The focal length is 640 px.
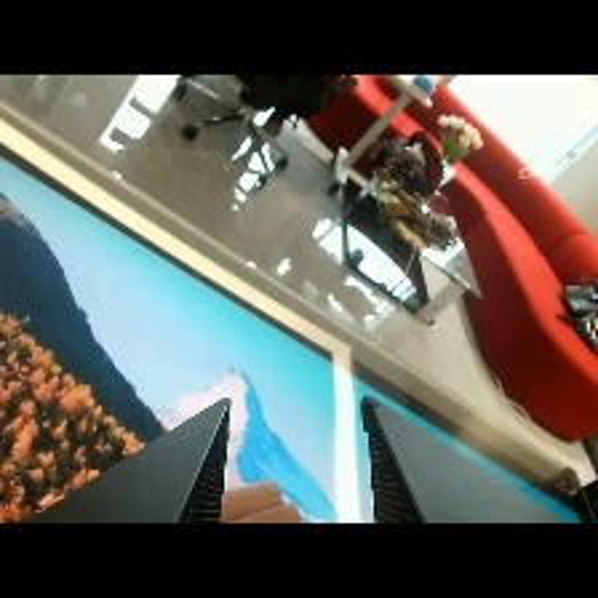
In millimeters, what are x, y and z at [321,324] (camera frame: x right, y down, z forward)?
(78, 26, 1171)

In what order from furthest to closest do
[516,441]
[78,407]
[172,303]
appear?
1. [516,441]
2. [172,303]
3. [78,407]

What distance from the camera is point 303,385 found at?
0.985 metres

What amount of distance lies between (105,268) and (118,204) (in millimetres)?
181

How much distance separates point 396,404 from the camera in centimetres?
115.4

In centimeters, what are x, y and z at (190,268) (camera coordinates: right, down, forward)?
(-13.9, -6.6, 101.8)

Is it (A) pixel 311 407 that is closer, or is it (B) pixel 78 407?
(B) pixel 78 407

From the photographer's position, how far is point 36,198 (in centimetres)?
89.3

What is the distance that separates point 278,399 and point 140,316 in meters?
0.230

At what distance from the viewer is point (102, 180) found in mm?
1022

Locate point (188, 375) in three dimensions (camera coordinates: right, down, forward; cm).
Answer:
(-11.7, 8.4, 82.9)

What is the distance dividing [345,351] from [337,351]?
0.084ft

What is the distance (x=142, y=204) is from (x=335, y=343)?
41.0cm

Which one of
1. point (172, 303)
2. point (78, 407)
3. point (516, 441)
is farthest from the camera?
point (516, 441)

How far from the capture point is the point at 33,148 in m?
0.976

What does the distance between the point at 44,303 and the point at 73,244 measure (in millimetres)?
154

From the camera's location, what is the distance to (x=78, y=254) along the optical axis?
862 mm

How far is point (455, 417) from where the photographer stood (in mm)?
1319

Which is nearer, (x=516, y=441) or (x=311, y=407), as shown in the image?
(x=311, y=407)

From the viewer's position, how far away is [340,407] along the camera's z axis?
1.012 meters

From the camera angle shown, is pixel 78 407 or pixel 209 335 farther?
pixel 209 335

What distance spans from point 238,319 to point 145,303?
17.2 centimetres

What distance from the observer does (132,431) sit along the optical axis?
27.06 inches
